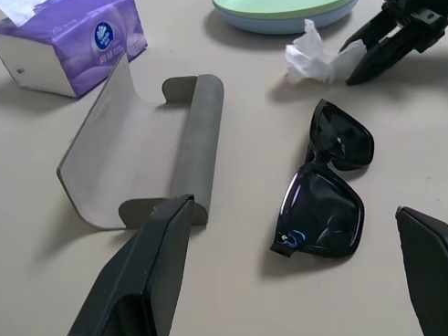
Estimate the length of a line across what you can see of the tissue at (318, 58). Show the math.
Actual size ≈ 7.1 cm
Edges: (286, 46), (352, 72)
Apparent size = √((352 - 286)² + (72 - 46)²) = 71 px
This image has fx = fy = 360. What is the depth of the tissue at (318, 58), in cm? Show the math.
Depth = focal length · actual size / apparent size = 360 · 7.1 / 71 = 36.0 cm
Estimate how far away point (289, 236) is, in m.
0.221
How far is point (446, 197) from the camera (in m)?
0.256
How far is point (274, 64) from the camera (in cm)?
39.7
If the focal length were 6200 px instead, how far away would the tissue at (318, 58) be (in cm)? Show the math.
Depth = focal length · actual size / apparent size = 6200 · 7.1 / 71 = 620.0 cm
